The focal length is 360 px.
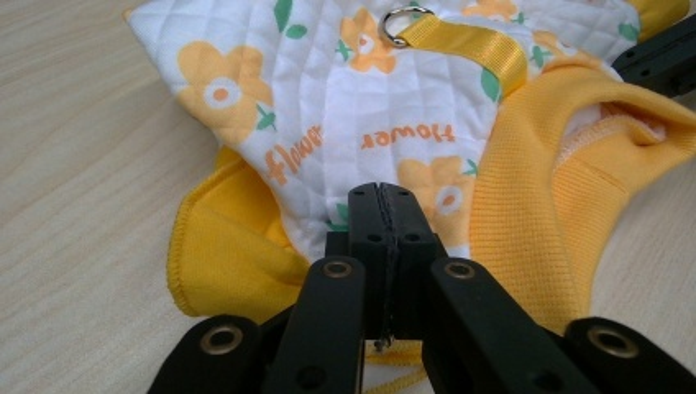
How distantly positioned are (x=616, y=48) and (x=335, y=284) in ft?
0.56

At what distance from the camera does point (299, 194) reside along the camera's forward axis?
9.7 centimetres

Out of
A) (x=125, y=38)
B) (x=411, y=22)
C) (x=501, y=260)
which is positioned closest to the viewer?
(x=501, y=260)

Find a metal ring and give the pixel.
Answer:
[402, 18]

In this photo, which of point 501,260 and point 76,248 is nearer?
point 501,260

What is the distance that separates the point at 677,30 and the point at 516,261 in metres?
0.14

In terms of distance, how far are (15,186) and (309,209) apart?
0.354 feet

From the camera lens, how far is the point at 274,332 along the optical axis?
6.5 cm

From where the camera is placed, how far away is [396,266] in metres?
0.08

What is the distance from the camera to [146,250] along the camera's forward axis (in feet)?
0.38

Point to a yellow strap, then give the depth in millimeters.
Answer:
(471, 45), 116 millimeters

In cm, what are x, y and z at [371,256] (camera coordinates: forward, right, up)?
(7.7, 0.5, -1.3)

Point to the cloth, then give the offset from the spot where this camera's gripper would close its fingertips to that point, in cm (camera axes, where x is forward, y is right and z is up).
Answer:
[370, 105], offset (0.0, -0.3, 3.6)

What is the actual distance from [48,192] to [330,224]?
102 mm

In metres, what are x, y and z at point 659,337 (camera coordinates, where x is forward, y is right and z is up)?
(0.121, 0.106, -0.048)

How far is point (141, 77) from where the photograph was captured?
0.501ft

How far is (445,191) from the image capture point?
9.6cm

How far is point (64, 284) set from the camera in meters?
0.11

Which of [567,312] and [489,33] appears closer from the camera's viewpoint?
[567,312]

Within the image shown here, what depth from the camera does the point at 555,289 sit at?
0.273ft
